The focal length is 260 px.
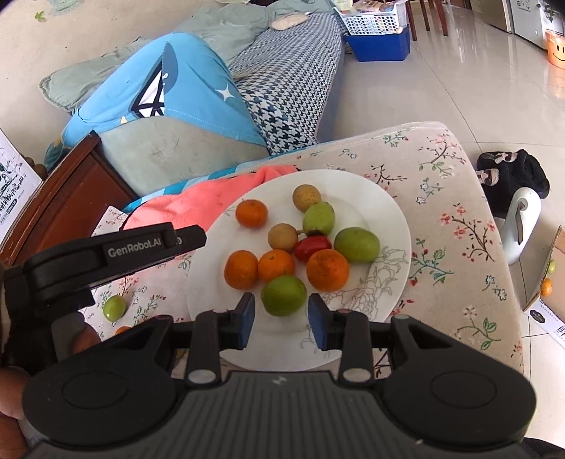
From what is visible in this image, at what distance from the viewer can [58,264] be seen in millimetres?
76

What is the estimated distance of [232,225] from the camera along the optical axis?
0.285 metres

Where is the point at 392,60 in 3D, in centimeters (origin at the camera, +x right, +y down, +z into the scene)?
(69.9, -109.6, 123.9)

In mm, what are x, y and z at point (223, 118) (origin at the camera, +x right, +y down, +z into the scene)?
(-80, -173, 348)

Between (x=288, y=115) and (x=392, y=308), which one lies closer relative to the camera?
(x=392, y=308)

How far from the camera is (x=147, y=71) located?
291 mm

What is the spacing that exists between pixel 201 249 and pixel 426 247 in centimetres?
21.9

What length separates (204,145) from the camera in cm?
39.1

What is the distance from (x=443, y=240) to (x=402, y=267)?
5.3 cm

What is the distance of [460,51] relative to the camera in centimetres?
109.0

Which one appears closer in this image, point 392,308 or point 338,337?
point 338,337

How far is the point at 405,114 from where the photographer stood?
0.863 metres

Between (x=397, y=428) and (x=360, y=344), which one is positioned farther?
(x=360, y=344)

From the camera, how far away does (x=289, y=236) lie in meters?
0.222

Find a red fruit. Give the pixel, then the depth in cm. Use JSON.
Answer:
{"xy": [313, 248], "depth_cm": 21.0}

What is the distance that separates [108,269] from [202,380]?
75 mm

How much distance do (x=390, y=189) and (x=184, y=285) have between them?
0.241m

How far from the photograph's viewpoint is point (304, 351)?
0.170 m

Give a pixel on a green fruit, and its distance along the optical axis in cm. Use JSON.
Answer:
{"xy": [115, 308], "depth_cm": 27.6}

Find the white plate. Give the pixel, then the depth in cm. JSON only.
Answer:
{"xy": [388, 211], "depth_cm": 21.2}

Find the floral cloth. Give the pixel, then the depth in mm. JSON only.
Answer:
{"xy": [455, 197], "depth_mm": 205}
